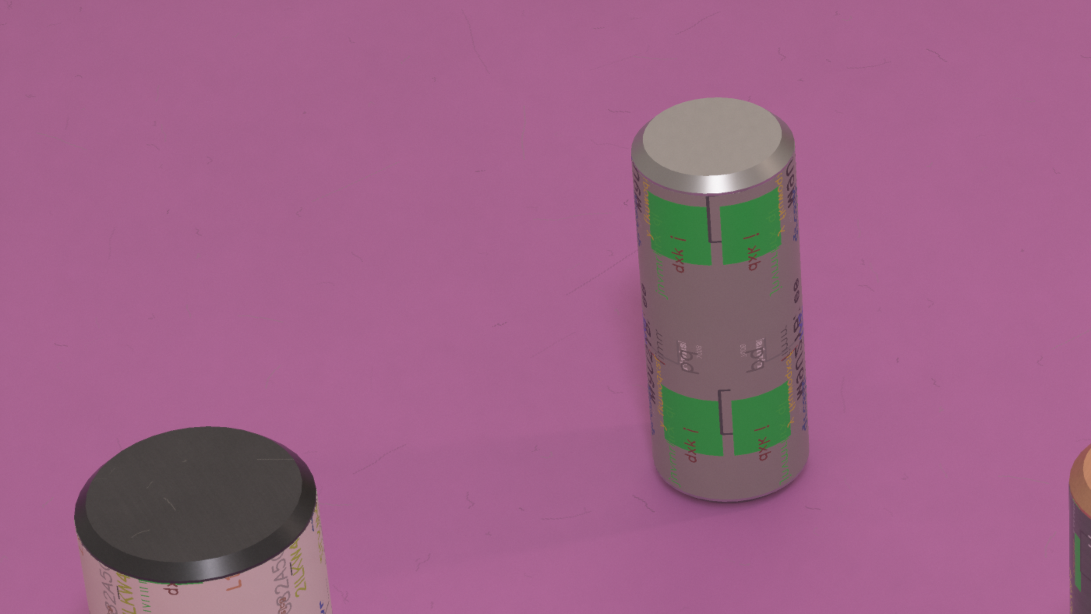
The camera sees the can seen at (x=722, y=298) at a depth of 1.5 m.
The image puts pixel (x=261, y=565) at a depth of 1.4 m.
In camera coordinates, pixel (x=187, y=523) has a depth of 1.4 m.
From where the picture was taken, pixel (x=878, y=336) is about 1.6 m away.
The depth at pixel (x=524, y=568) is 1.6 m.
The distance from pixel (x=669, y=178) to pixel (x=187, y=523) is 0.2 m.
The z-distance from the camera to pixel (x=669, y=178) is 1.5 m.
